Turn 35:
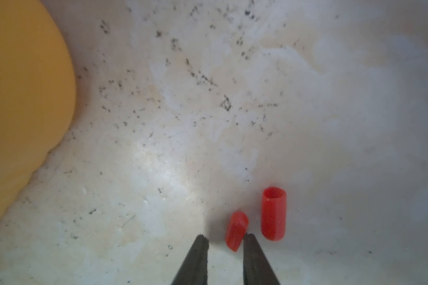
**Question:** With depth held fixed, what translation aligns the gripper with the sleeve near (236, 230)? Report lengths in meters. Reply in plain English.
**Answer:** That's 0.005 m to the right and 0.006 m up.

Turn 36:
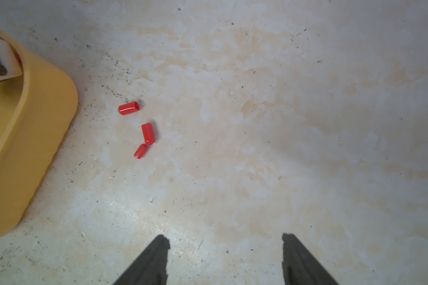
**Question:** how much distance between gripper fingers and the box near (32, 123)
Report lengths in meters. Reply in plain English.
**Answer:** I'd put it at 0.220 m.

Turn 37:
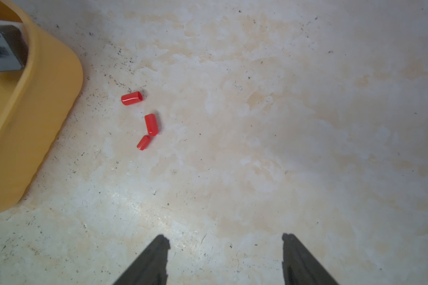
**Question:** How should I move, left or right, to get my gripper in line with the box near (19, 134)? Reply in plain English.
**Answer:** Left!

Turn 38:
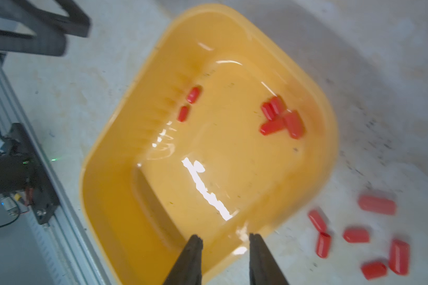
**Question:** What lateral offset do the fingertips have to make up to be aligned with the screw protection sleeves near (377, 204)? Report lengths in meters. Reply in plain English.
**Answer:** 0.123 m to the right, more or less.

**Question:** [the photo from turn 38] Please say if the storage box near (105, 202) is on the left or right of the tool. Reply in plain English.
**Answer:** Looks like left.

